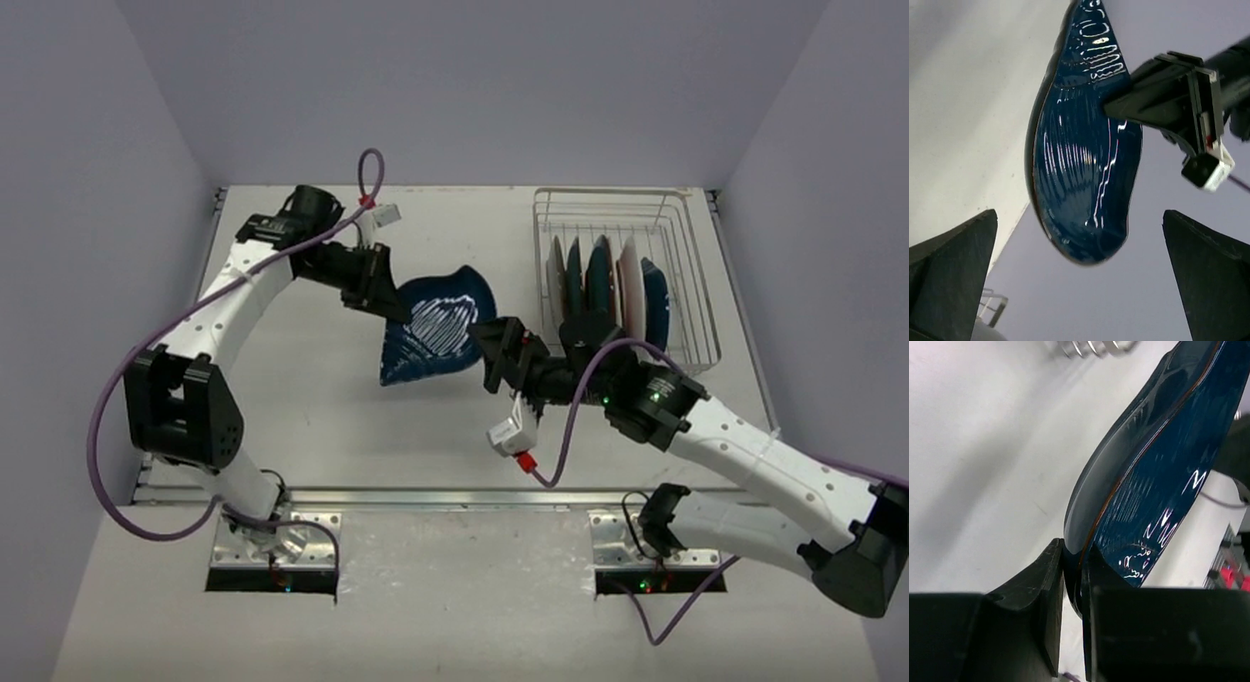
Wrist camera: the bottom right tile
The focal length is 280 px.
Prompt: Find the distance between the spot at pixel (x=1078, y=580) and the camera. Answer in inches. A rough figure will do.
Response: It's about 5 inches away.

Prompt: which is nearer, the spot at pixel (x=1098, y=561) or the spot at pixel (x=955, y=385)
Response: The closer one is the spot at pixel (x=1098, y=561).

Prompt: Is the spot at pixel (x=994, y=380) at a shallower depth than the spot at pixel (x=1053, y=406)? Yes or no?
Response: Yes.

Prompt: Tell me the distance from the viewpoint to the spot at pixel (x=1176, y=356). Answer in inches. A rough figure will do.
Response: It's roughly 5 inches from the lens.

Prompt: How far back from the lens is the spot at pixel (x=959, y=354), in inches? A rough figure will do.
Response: Around 12 inches.

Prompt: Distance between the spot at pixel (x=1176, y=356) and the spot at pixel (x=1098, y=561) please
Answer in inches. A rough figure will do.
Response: The distance is about 4 inches.

